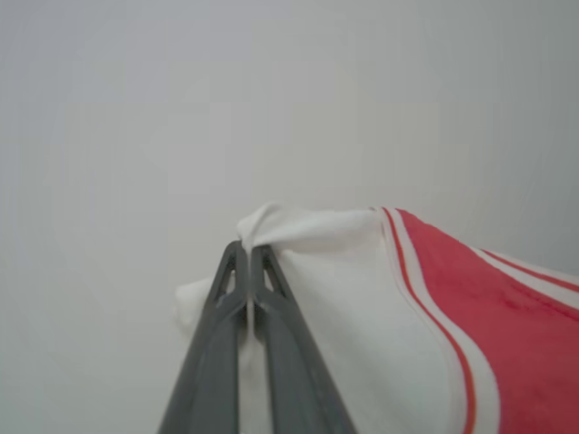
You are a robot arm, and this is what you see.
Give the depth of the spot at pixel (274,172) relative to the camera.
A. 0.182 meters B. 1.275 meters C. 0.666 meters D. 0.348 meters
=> D
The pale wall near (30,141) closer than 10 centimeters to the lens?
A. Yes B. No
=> B
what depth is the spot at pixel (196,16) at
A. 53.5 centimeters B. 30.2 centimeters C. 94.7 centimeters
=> B
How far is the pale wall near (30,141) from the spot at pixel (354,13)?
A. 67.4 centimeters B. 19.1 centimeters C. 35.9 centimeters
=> C
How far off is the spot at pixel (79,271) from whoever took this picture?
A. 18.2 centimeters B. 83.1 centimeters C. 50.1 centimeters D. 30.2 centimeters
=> D
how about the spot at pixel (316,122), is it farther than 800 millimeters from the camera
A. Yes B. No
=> B
